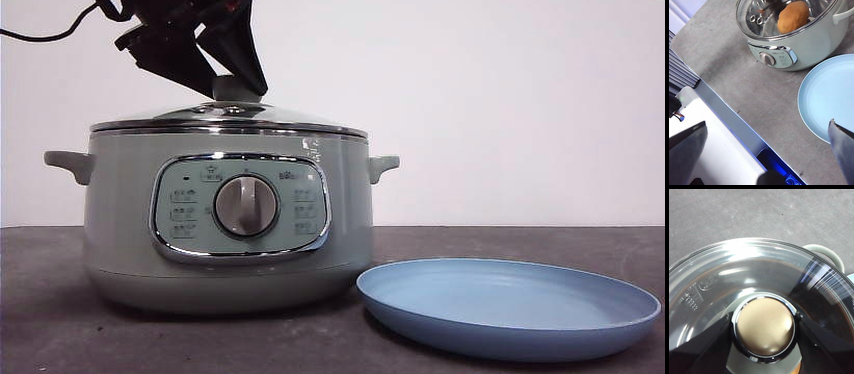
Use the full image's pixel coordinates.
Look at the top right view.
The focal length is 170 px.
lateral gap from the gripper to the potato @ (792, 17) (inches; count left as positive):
-2.2
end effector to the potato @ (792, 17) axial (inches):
11.9
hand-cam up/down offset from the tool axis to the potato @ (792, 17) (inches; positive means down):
-3.4
